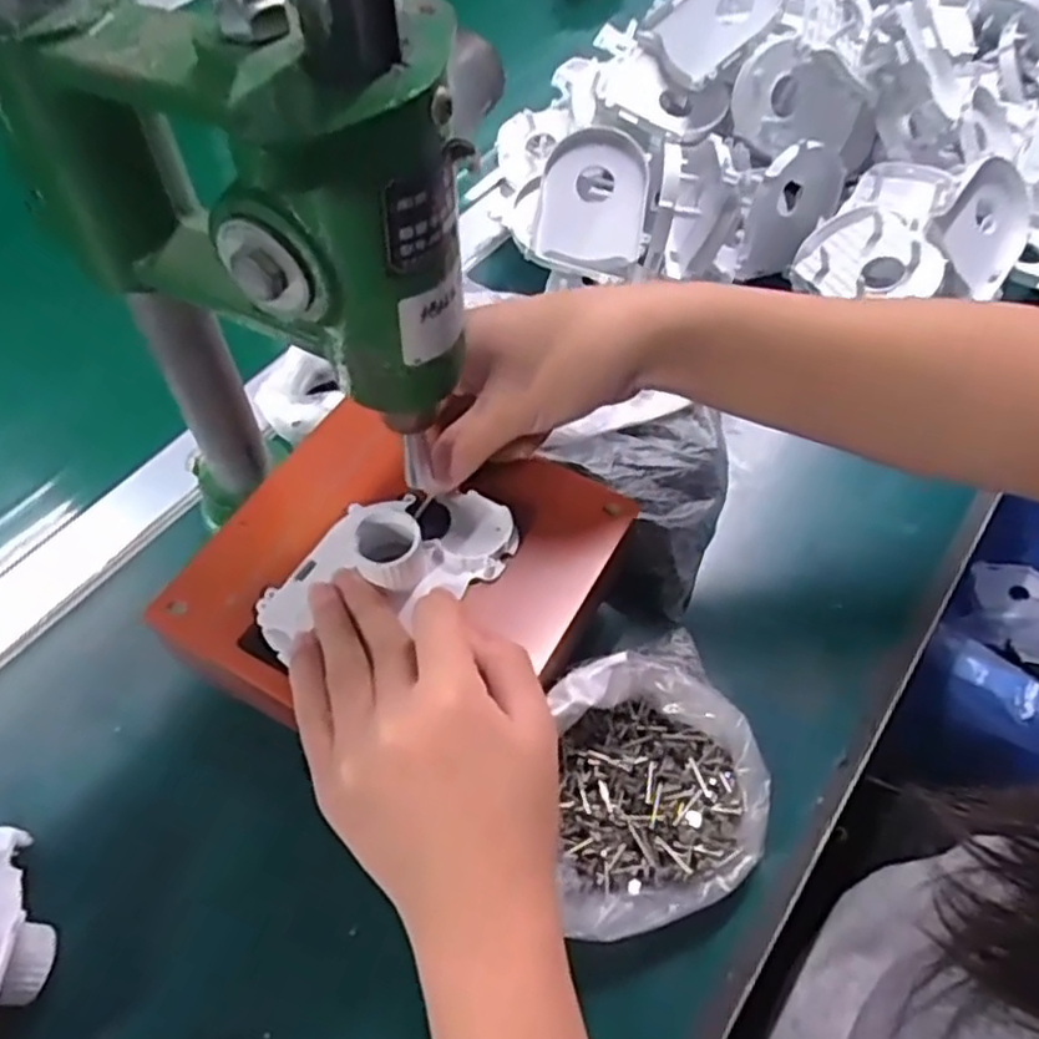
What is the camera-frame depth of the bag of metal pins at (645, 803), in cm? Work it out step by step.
Opposite edges: (663, 637), (661, 928)
Physical size parallel to the image plane ~ 12.1 cm
Apparent size = sqrt((663 - 661)**2 + (928 - 637)**2) = 291 px
Focal length ~ 820 px
Distance = focal length * physical size / apparent size = 820 * 12.1 / 291 = 34.1 cm
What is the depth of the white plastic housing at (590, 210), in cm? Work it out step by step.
Opposite edges: (596, 126), (596, 273)
Physical size parallel to the image plane ~ 9.2 cm
Apparent size = 273 - 126 = 147 px
Distance = focal length * physical size / apparent size = 820 * 9.2 / 147 = 51.3 cm
